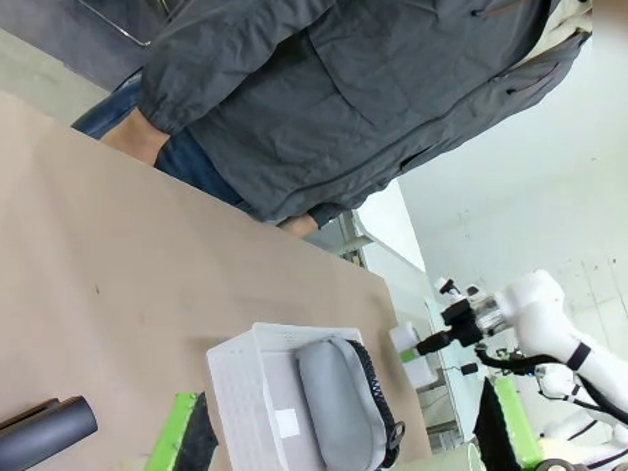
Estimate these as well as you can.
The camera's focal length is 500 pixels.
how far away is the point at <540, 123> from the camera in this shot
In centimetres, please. 307 cm
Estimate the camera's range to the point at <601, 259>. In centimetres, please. 322 cm
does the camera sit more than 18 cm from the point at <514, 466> No
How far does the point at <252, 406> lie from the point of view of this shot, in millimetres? 479 mm
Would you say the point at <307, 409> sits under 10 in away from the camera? No
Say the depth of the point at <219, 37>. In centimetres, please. 49 cm
